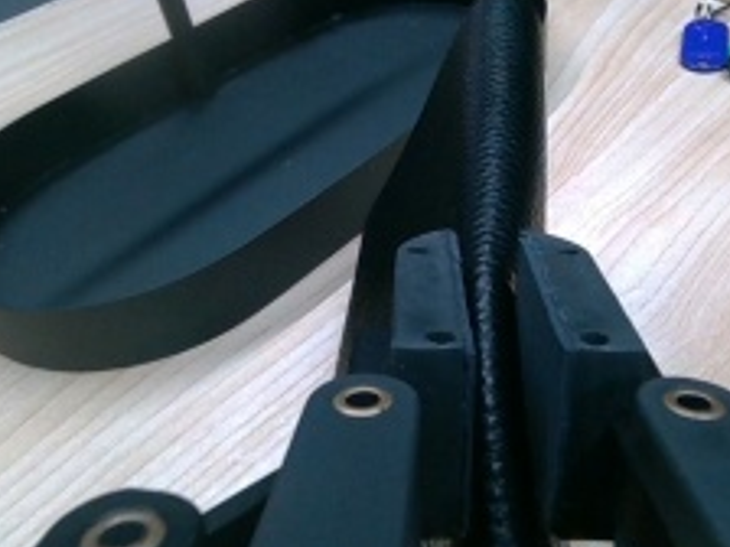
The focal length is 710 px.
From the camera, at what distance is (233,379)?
0.232 m

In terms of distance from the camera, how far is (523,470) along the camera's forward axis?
0.089m

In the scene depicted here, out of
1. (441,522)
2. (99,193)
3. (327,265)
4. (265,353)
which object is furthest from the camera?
(99,193)

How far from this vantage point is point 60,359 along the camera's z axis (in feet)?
0.790

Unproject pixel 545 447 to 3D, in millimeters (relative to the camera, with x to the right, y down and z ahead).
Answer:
(21, 20, 82)

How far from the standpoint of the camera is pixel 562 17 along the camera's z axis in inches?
14.83

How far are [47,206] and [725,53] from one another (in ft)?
1.038

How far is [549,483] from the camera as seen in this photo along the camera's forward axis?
8.1cm

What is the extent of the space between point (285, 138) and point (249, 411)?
0.490ft

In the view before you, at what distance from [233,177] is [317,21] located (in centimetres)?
14.1

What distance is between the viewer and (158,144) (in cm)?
34.0

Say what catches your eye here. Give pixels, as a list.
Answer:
- long black case (493, 154)

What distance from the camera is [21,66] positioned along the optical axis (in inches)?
17.22

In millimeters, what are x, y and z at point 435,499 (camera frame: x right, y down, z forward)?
(8, 26, 81)

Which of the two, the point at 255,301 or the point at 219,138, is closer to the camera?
the point at 255,301

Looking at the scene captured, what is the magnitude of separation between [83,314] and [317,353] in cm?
7.3

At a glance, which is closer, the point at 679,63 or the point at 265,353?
the point at 265,353

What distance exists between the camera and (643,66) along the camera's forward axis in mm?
327
